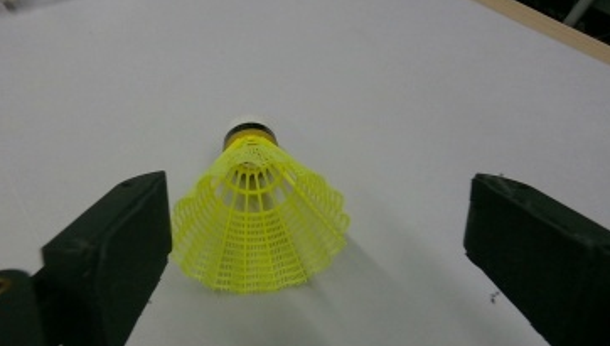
Of the two, the spot at pixel [381, 132] and the spot at pixel [49, 328], which one is farther back? -> The spot at pixel [381, 132]
Calculate the distance from the spot at pixel [479, 73] to the spot at pixel [165, 7]. -> 236 mm
Looking at this photo, what's the depth of the spot at pixel [37, 201]? -> 159 mm
So which is further, the spot at pixel [165, 7] or the spot at pixel [363, 326]? -> The spot at pixel [165, 7]
From this vantage point, how far off is the spot at pixel [250, 80]? -> 230 mm
Would you say the spot at pixel [479, 73] lies more than 600 mm from where the camera is? -> No
Measure how far the spot at pixel [381, 132] and the spot at pixel [37, 201] are from each other. -> 178 mm
